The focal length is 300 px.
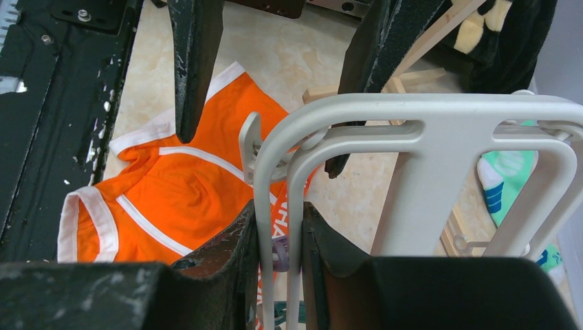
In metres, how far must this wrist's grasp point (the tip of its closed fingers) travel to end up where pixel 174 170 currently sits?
0.218

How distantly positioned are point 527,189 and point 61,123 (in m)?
0.405

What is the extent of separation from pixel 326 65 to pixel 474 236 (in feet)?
1.144

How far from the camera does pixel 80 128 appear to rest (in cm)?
32.5

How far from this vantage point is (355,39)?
13.0 centimetres

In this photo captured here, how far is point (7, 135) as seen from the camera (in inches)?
11.71

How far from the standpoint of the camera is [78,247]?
0.290m

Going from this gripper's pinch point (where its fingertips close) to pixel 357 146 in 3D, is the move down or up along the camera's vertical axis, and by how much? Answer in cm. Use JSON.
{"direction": "up", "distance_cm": 2.7}

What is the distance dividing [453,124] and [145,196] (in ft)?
0.986

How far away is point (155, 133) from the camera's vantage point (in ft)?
1.105

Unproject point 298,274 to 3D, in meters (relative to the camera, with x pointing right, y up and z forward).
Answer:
(0.003, -0.047, 0.130)

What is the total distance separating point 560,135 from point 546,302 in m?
0.104

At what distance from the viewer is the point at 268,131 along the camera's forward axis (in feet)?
1.232

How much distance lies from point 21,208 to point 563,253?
2.560 ft

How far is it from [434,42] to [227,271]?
0.406 meters

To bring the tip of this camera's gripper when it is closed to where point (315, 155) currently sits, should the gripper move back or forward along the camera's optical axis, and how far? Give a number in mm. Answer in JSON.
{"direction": "back", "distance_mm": 49}

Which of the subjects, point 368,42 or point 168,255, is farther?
point 168,255

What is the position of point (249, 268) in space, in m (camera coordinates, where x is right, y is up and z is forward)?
(-0.014, -0.034, 0.099)

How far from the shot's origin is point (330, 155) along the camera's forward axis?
0.100 meters

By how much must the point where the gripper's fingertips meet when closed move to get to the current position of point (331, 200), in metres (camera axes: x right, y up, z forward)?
(0.057, -0.024, 0.248)

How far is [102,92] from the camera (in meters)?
0.344

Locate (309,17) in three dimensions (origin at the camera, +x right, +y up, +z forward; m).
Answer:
(0.028, 0.242, 0.479)

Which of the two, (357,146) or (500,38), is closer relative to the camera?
(357,146)

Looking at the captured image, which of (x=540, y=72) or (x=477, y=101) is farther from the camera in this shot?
(x=540, y=72)

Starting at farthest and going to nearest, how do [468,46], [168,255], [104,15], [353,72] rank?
[468,46], [104,15], [168,255], [353,72]

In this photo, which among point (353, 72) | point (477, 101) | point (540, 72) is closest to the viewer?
point (477, 101)

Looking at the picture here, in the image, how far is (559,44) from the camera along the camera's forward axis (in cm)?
57.9
